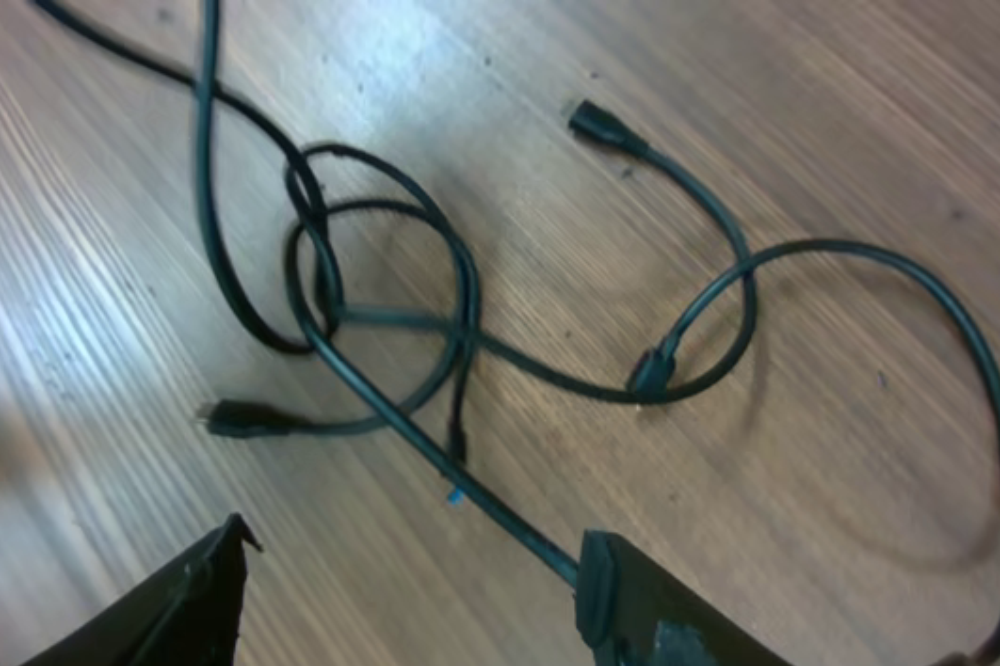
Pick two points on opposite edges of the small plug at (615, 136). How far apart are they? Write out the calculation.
True size ≈ 4.1 cm
Edges: (573, 112), (647, 154)
Size in pixels = √((647 − 573)² + (154 − 112)²) = 85 px
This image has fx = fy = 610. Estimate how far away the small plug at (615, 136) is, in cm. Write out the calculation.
Distance = focal length × true size ÷ size in pixels = 610 × 4.1 ÷ 85 = 29.4 cm
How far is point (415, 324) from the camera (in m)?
0.315
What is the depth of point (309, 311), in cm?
33.0
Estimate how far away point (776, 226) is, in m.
0.277
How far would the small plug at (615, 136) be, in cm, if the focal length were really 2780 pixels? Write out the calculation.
Distance = focal length × true size ÷ size in pixels = 2780 × 4.1 ÷ 85 = 134.1 cm
